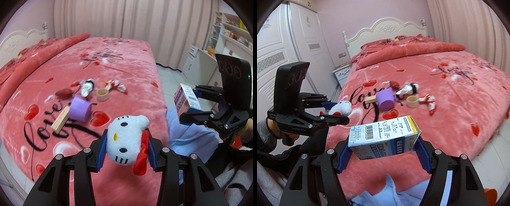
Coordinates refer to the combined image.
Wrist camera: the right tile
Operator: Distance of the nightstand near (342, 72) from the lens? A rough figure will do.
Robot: Depth: 1.67 m.
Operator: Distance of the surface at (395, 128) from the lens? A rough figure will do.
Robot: Depth: 0.09 m.
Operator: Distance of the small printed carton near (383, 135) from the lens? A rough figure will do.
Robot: Depth: 0.09 m.
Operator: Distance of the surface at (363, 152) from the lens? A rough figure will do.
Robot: Depth: 0.09 m.
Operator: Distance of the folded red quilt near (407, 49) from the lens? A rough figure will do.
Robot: Depth: 0.87 m.
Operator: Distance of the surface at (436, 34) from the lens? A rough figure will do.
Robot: Depth: 1.57 m.
